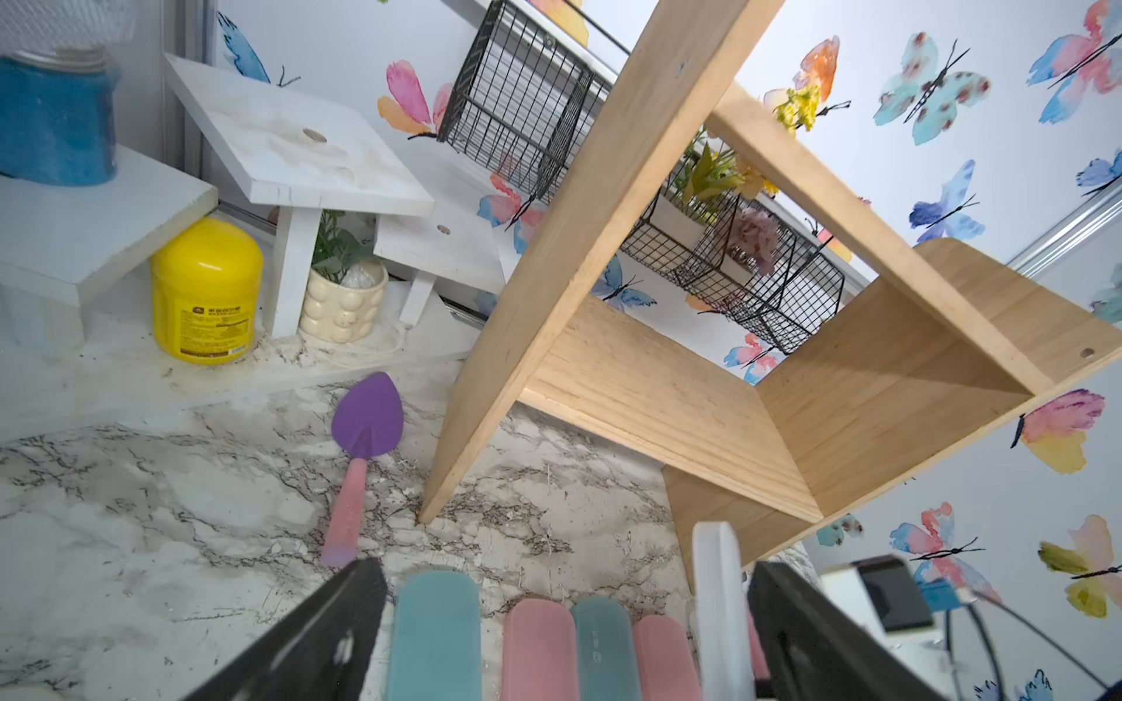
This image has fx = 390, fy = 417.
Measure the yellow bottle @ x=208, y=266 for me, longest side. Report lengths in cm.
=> 12.6
